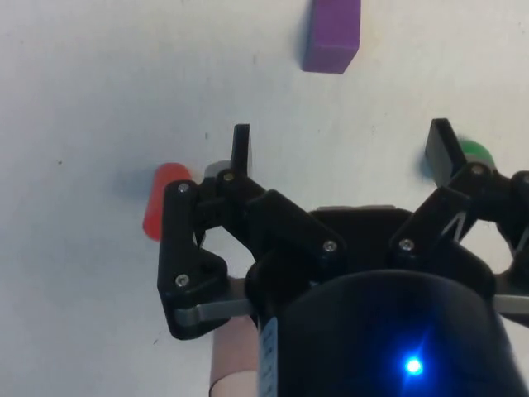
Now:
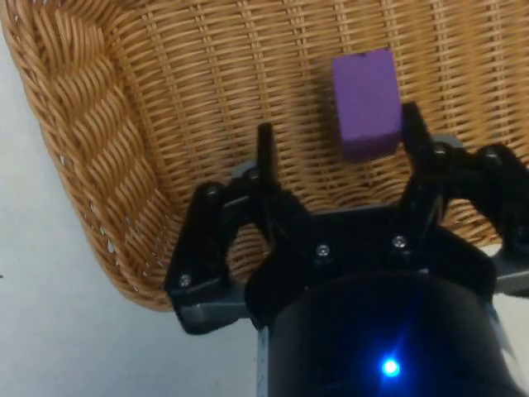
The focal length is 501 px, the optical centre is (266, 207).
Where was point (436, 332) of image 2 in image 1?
on the gripper
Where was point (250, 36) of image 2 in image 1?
out of view
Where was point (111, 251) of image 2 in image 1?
out of view
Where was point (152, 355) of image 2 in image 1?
[140, 33]
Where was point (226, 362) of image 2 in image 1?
[221, 58]
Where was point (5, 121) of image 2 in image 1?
out of view
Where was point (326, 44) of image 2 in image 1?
out of view
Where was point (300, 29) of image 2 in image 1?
out of view
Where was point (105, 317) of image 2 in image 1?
out of view
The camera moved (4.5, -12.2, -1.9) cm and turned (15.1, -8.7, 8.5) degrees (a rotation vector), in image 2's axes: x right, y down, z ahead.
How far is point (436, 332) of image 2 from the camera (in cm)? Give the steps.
Match in image 1: it moves with the camera, so can't triangulate
Depth by eye ≈ 10.7 cm
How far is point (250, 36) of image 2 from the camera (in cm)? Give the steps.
Match in image 1: out of view, so can't triangulate
Depth by eye ≈ 27.4 cm
